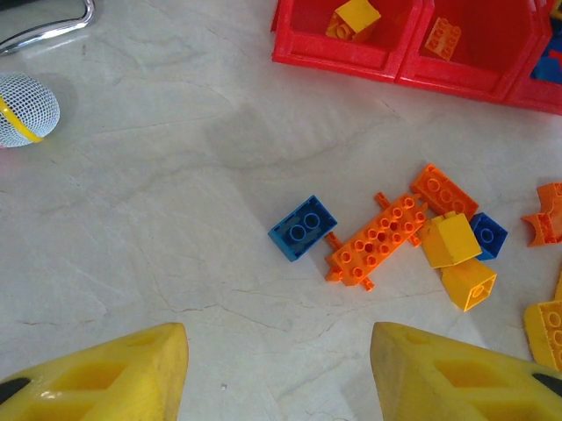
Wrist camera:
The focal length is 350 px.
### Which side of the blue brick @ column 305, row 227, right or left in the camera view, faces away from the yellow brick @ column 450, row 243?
Left.

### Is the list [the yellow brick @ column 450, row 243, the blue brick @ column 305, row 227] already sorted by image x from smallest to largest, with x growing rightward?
No.

